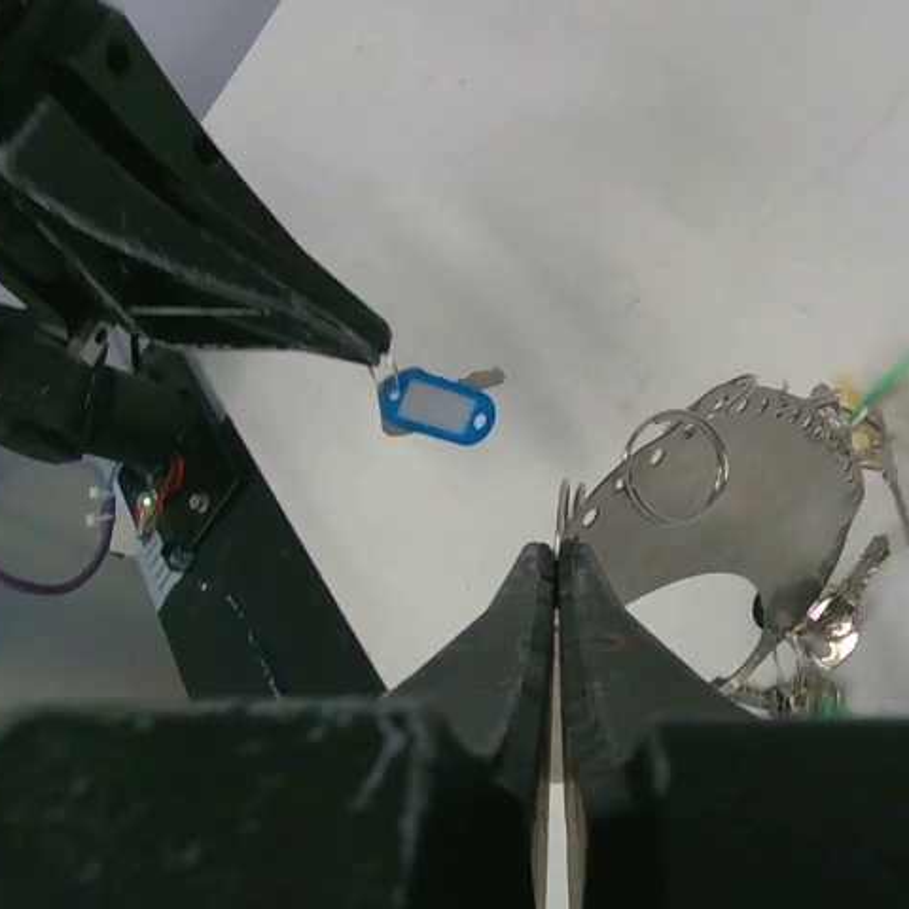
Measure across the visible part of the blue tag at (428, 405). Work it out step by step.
Real span: about 4.0 cm
Endpoints: (380, 389), (493, 427)
Span in the image = sqrt((493 - 380)^2 + (427 - 389)^2) = 119 px
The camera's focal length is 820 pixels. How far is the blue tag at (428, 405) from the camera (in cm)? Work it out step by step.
Distance = focal length * real span / span in the image = 820 * 4.0 / 119 = 27.6 cm
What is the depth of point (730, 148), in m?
0.383
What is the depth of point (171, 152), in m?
0.219
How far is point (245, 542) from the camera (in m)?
0.515
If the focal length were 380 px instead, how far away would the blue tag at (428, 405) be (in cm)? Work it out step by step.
Distance = focal length * real span / span in the image = 380 * 4.0 / 119 = 12.8 cm
